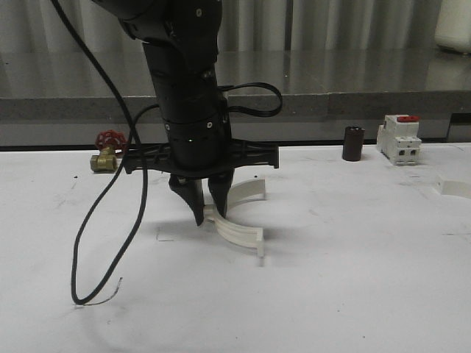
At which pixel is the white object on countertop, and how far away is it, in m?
(453, 31), 1.013 m
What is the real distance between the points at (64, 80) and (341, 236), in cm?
117.0
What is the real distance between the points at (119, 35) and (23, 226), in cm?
100.1
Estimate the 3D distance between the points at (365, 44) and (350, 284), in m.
1.082
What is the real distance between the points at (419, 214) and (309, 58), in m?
0.954
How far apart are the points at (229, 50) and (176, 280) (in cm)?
108.5
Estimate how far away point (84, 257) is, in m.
0.380
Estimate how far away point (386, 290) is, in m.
0.329
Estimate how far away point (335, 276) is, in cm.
34.8
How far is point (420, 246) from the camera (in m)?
0.387
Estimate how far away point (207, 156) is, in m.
0.346
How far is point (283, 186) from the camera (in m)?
0.521
